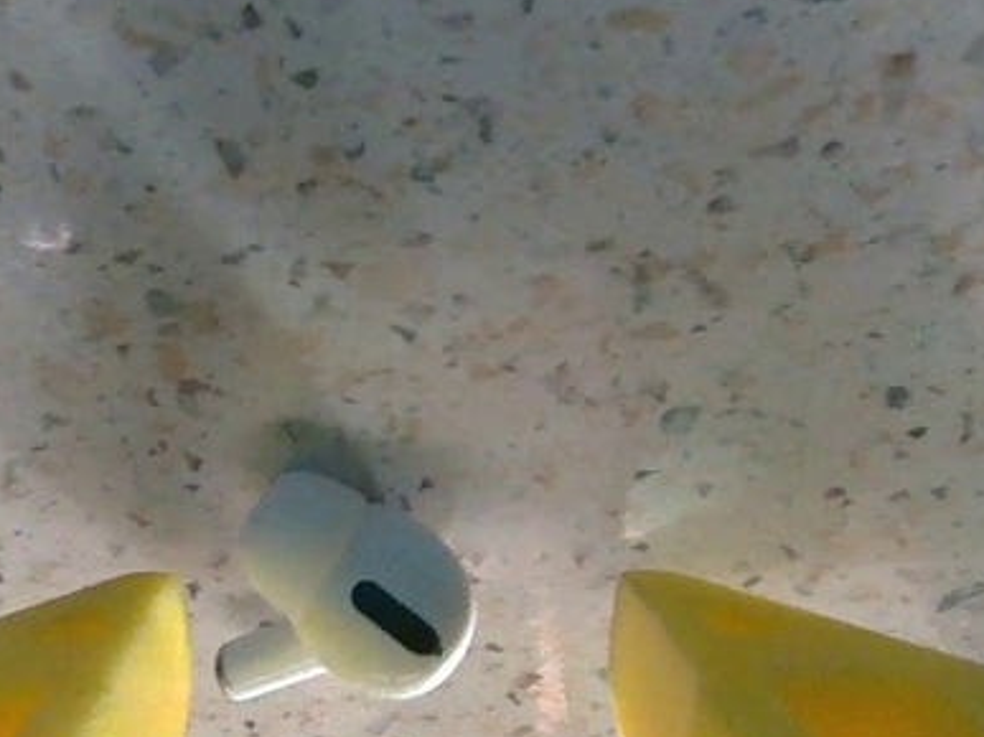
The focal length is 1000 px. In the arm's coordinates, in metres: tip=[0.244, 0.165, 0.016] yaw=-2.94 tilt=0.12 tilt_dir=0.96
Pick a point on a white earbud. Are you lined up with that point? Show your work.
White earbud: at (357, 598)
Spot straight below the gripper: (399, 623)
Gap right in the picture ≈ -0.003 m
Gap up in the picture ≈ 0.009 m
Picture right, in the arm's axes = (cos(yaw), sin(yaw)) = (cos(-2.94), sin(-2.94)) = (-0.980, -0.200)
Picture up, in the arm's axes = (-sin(yaw), cos(yaw)) = (0.200, -0.980)
Move = gap right * picture right + gap up * picture up = -0.003 * (-0.980, -0.200) + 0.009 * (0.200, -0.980) = (0.005, -0.008) m
Target = tip + move = (0.244, 0.165) + (0.005, -0.008) = (0.249, 0.157) m
Length of the move = sqrt(0.005^2 + (-0.008)^2) = 0.009 m
Lined up (within 0.02 m)? 0.009 < 0.02, so yes
